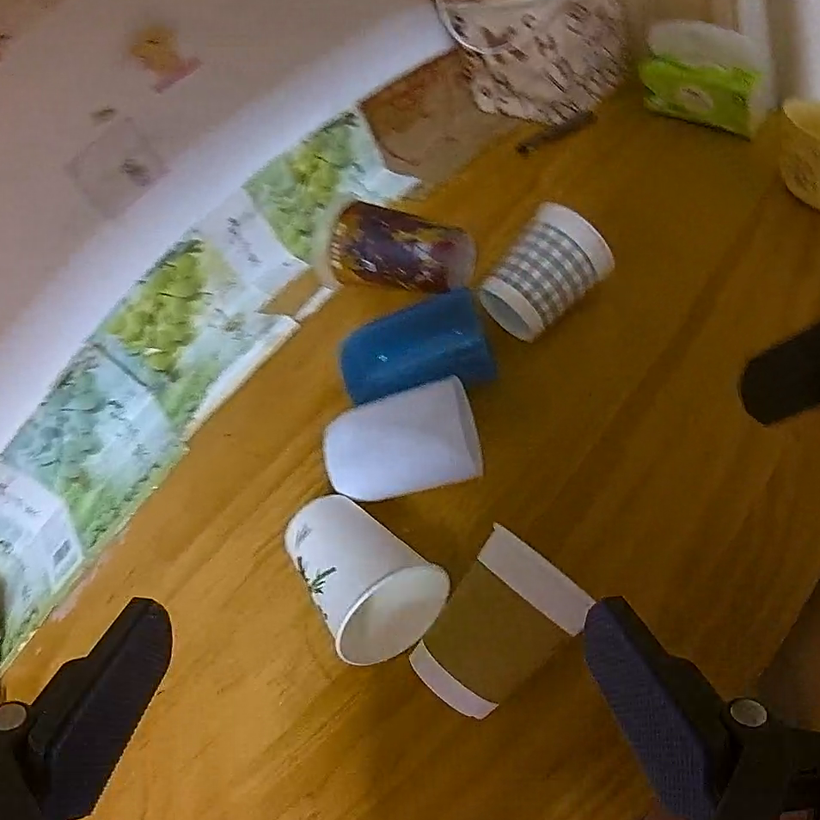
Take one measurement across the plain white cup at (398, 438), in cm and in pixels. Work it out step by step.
Actual size ≈ 6.1 cm
Endpoints: (386, 397), (414, 492)
Size in the image = √((414 − 386)² + (492 − 397)²) = 99 px
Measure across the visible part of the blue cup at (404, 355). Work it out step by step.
Actual size ≈ 10.1 cm
Endpoints: (340, 374), (485, 332)
Size in the image = √((485 − 340)² + (374 − 332)²) = 151 px
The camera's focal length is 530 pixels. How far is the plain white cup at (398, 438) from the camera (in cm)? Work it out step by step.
Depth = focal length × actual size / size in the image = 530 × 6.1 / 99 = 32.7 cm
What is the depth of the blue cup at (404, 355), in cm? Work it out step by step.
Depth = focal length × actual size / size in the image = 530 × 10.1 / 151 = 35.5 cm
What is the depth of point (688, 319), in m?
0.329
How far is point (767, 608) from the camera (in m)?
0.227
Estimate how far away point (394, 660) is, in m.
0.304
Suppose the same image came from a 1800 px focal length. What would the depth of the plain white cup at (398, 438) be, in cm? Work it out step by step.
Depth = focal length × actual size / size in the image = 1800 × 6.1 / 99 = 110.9 cm
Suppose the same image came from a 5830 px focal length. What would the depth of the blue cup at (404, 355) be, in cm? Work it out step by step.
Depth = focal length × actual size / size in the image = 5830 × 10.1 / 151 = 390.0 cm
